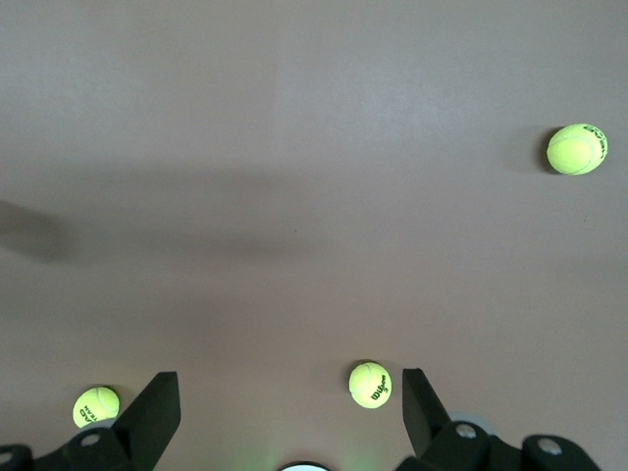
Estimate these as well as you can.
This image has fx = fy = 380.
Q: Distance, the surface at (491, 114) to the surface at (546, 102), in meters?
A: 0.075 m.
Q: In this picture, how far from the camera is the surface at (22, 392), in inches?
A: 26.4 in.
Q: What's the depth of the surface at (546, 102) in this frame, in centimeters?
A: 51.5 cm.
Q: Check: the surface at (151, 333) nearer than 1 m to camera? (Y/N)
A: Y.
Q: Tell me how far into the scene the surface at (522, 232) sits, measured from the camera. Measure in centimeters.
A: 56.6 cm.
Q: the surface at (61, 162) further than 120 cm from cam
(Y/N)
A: N.
